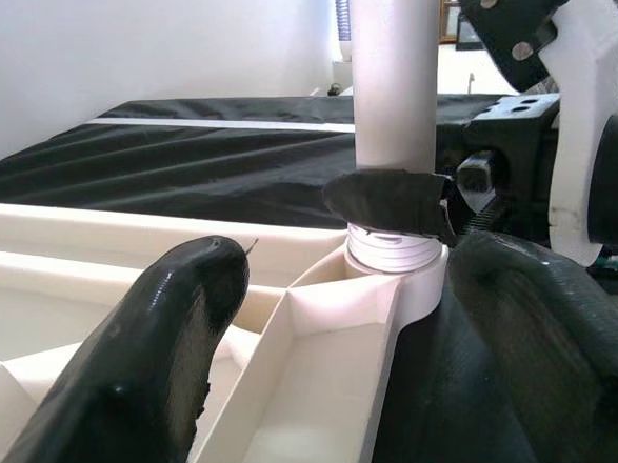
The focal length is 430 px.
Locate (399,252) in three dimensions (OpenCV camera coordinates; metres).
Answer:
(0.041, 0.009, 0.194)

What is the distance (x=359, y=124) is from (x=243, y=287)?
12.2cm

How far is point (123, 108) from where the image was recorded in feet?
2.639

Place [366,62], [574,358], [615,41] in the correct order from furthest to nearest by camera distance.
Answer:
[366,62] > [615,41] > [574,358]

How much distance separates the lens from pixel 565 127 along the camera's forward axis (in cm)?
13.1

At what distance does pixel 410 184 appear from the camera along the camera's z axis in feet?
0.521

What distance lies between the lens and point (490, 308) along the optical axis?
0.265 feet

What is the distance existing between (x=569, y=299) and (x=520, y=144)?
0.309 ft

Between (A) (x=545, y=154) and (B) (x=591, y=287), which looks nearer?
(B) (x=591, y=287)

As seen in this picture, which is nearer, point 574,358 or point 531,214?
point 574,358

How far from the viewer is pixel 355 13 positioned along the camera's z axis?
0.584 ft

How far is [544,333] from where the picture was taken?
6.5cm

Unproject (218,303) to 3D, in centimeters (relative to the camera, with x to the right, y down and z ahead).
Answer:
(-1.8, 1.4, 8.5)

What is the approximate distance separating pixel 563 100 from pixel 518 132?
0.056 ft

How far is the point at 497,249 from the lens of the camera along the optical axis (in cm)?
8.1

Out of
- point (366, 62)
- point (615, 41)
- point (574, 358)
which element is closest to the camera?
point (574, 358)

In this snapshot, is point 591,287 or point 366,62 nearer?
point 591,287

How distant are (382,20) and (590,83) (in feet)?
0.272

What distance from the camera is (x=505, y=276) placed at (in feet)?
0.248

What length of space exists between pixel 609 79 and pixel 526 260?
0.093 meters

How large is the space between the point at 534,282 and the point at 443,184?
81 mm

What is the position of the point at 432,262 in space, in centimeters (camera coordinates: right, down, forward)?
(5.9, 1.5, 20.4)

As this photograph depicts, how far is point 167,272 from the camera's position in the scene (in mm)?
74
